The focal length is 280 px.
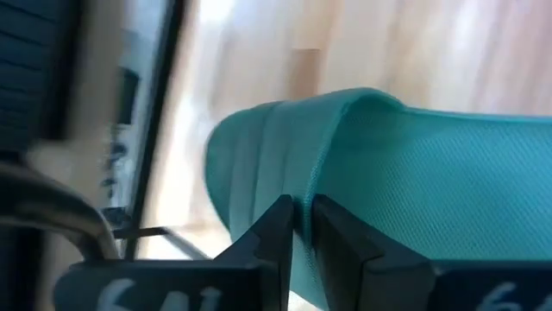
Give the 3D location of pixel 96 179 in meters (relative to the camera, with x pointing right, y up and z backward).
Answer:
(-0.065, -0.008, -0.099)

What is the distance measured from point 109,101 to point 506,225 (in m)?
0.159

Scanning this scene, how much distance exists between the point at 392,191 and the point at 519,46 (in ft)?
0.304

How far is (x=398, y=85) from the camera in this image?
0.169m

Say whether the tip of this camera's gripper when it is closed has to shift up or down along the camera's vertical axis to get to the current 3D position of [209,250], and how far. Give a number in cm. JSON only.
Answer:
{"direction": "down", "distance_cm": 7.3}

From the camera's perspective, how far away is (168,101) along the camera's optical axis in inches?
14.09

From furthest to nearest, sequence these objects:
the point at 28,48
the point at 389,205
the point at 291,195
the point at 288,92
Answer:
the point at 288,92 → the point at 389,205 → the point at 291,195 → the point at 28,48

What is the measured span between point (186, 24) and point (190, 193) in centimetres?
21.0

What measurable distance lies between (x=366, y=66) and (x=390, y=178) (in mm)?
85

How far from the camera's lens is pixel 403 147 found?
137 millimetres

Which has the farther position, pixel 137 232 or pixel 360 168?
pixel 137 232

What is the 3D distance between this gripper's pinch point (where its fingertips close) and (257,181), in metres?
0.046

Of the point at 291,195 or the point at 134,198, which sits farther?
the point at 134,198

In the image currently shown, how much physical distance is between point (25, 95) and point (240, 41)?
0.234m

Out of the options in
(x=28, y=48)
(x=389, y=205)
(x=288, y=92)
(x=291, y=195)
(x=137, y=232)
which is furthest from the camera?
(x=137, y=232)

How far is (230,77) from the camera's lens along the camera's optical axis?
27.9cm

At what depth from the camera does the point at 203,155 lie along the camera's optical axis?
0.297 m

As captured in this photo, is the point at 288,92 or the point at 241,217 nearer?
the point at 241,217

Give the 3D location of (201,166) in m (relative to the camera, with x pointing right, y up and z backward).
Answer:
(-0.081, -0.009, -0.297)

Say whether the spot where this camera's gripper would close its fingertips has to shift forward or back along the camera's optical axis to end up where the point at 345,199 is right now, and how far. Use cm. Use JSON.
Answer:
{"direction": "forward", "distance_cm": 3.5}

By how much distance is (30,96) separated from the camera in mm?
63

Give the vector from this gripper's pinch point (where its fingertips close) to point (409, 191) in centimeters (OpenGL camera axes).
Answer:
(5.2, 0.3, -2.2)

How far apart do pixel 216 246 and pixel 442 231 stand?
0.204 m

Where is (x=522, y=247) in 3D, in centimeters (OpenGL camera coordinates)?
(9.6, -3.5, -10.9)

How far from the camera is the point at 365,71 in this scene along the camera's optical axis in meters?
0.184

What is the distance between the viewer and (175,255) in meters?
0.314

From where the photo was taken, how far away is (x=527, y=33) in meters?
0.131
